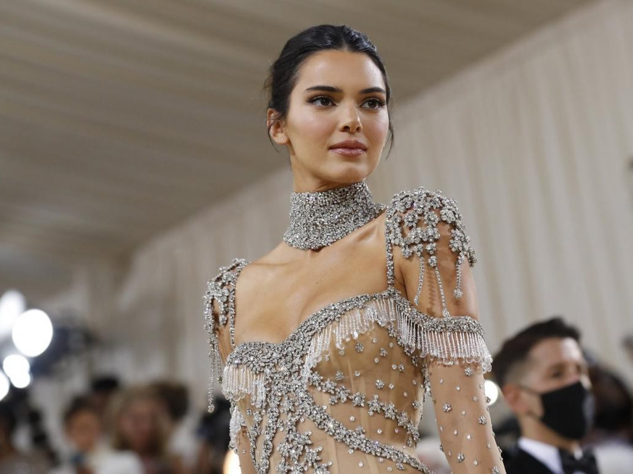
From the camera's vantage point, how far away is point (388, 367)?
3832mm

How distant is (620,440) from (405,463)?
5993 millimetres

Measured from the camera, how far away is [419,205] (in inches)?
151

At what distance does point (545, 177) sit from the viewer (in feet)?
49.6

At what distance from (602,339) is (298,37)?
10.0 meters

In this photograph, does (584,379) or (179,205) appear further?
(179,205)

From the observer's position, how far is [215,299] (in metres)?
4.55

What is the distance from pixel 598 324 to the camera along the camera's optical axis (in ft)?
46.6

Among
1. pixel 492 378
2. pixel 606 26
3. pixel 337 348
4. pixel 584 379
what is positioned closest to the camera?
pixel 337 348

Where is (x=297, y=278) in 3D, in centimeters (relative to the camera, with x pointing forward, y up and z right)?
(421, -8, -4)

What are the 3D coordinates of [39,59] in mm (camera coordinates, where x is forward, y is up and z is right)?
(14854, 1285, -2007)

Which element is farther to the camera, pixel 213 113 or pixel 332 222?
pixel 213 113

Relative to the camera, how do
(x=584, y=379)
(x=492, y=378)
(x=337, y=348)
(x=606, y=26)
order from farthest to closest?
1. (x=606, y=26)
2. (x=492, y=378)
3. (x=584, y=379)
4. (x=337, y=348)

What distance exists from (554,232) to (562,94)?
1.06 meters

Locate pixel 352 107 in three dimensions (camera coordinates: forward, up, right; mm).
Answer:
(4113, 261, 73)

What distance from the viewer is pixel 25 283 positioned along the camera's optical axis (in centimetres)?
2429

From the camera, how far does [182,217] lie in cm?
2133

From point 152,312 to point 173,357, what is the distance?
2.60 feet

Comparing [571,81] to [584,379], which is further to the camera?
[571,81]

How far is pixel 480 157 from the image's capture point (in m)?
16.1

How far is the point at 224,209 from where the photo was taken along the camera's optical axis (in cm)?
2070

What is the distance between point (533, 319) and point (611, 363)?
1.13m

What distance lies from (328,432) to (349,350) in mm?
157
